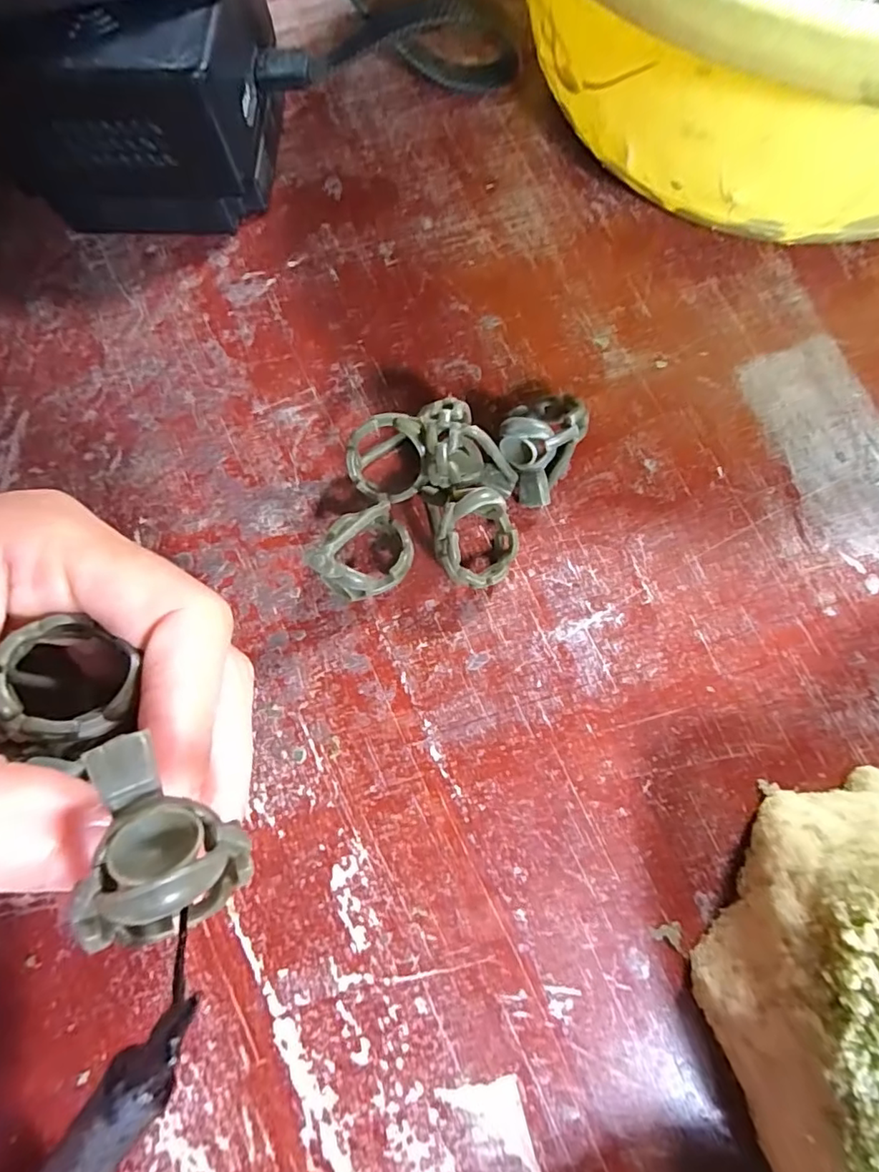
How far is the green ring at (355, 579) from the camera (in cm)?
14.7
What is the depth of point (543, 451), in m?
0.144
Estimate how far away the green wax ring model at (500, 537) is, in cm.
15.0
